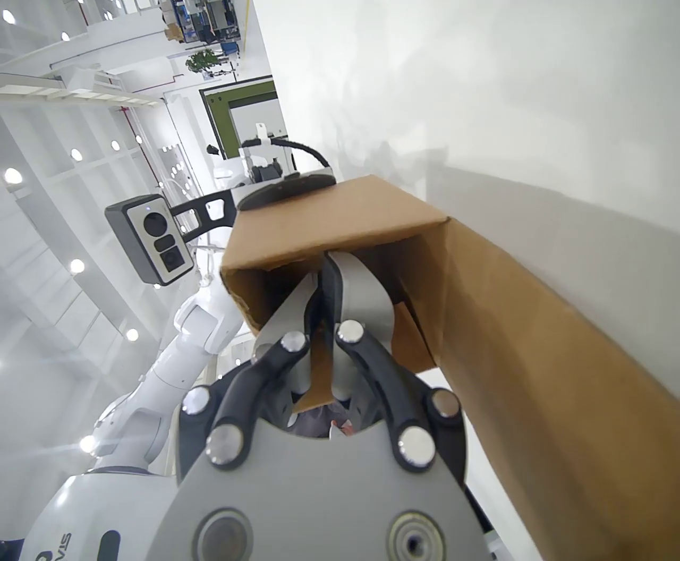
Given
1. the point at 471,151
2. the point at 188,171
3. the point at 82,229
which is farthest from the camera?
the point at 188,171

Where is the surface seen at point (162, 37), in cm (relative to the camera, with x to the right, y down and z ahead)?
(-299.0, -398.2, 411.6)

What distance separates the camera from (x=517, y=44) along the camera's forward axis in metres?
0.079

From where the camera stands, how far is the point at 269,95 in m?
0.835

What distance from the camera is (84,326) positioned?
4.024 m

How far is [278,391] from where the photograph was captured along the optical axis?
0.249 ft

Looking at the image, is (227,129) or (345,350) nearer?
(345,350)

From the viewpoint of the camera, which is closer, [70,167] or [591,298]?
[591,298]

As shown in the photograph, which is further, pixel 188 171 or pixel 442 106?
pixel 188 171

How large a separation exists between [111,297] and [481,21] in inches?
240.59

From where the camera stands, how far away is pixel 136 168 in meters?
5.867

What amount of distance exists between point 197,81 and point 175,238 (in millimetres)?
6936

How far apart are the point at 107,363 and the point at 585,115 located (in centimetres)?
589.9

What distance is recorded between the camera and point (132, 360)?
4503 mm

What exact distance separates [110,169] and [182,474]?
716.1 cm

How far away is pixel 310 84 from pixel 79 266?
5.801 metres

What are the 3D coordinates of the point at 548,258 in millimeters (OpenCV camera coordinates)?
(86, -2, 96)

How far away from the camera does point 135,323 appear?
4.780 meters

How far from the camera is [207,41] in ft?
13.703

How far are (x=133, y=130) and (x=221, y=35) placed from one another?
141.31 inches

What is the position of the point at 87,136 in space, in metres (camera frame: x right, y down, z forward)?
(-4.834, -2.522, 4.629)

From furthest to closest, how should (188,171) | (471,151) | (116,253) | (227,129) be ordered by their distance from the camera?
(188,171) > (116,253) > (227,129) > (471,151)

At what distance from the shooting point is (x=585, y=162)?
0.239 ft
